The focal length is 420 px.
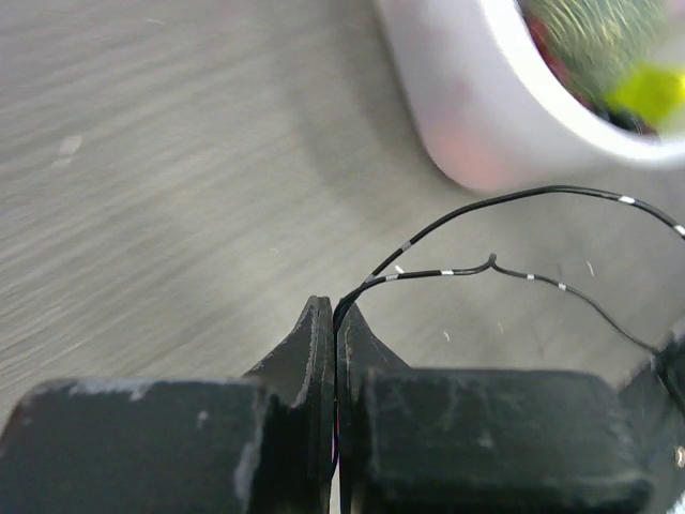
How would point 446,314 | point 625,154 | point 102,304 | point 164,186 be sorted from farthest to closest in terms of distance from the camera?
1. point 446,314
2. point 164,186
3. point 102,304
4. point 625,154

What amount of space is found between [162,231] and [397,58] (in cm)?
22.3

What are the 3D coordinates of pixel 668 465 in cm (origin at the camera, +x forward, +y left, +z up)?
(35.7, -27.9, -17.7)

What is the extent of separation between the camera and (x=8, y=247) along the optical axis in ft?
0.819

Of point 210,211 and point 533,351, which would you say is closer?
point 210,211

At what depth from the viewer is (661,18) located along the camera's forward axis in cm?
27.6

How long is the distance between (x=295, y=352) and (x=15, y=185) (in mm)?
259

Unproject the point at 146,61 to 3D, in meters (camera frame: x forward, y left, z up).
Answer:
(0.291, 0.138, 0.138)

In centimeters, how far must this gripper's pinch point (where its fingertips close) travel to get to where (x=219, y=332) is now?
15.1

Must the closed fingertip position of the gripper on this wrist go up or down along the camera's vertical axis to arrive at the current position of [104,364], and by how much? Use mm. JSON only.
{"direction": "down", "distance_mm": 46}

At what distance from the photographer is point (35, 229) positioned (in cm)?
25.5

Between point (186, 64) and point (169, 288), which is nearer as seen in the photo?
point (169, 288)

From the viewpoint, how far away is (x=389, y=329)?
309mm

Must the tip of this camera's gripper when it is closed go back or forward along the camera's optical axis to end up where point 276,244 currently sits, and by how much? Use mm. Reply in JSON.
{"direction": "forward", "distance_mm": 146}

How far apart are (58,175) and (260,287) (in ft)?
0.479

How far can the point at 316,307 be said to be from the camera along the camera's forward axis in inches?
5.27

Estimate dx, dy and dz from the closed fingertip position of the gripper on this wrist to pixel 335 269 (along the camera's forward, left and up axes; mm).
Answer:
(155, 2, 11)

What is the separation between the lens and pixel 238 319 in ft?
0.918

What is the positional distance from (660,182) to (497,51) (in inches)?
12.90

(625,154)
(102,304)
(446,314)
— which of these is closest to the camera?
(625,154)

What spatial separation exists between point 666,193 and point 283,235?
386 millimetres

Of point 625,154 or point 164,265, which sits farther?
point 164,265

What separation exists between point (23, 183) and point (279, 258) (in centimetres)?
16.5

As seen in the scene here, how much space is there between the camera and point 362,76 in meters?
0.338

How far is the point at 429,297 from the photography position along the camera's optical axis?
322mm

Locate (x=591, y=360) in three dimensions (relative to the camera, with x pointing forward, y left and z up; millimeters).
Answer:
(355, -212, -86)

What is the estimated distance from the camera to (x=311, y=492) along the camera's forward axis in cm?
7.3
